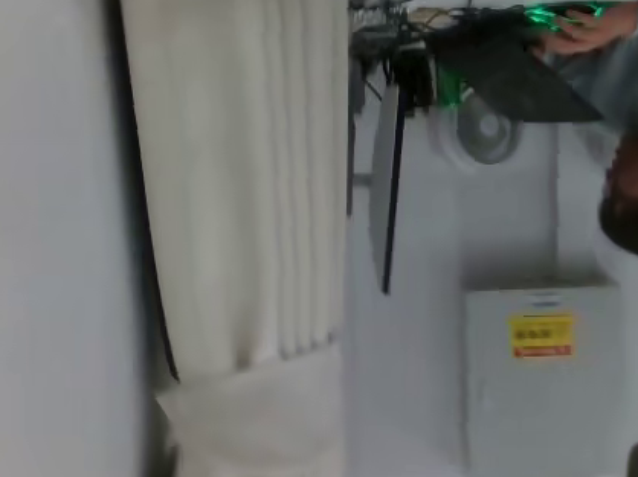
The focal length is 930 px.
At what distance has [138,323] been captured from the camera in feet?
2.571

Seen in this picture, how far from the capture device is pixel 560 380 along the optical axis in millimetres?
3149

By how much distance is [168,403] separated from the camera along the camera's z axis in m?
0.793

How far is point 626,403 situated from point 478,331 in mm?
558

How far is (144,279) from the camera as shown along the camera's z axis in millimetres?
800

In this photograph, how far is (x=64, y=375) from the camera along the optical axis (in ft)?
2.118

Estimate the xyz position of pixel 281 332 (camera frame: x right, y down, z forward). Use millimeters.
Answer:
(-32, 81, 797)

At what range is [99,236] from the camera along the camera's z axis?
2.315 ft

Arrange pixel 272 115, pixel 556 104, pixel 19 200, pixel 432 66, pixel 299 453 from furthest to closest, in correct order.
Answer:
pixel 432 66 > pixel 556 104 > pixel 299 453 > pixel 272 115 > pixel 19 200

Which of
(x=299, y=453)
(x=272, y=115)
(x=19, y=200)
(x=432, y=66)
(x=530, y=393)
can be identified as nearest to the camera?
(x=19, y=200)

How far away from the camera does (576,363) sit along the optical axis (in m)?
3.138

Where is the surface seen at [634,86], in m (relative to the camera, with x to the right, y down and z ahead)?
(0.689, -0.334, 2.016)

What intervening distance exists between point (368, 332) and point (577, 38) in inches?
73.43

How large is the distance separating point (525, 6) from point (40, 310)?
1.139 meters

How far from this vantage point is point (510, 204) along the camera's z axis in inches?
124.81

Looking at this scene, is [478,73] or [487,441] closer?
[478,73]

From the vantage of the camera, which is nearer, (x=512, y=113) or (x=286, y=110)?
(x=286, y=110)

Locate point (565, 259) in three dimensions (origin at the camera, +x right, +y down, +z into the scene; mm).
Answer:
(847, 73, 3156)

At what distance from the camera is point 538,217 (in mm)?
3161

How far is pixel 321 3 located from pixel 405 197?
2460mm

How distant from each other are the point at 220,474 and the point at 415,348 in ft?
8.181

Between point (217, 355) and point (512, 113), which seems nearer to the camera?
point (217, 355)

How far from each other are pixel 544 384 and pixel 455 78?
1.464m
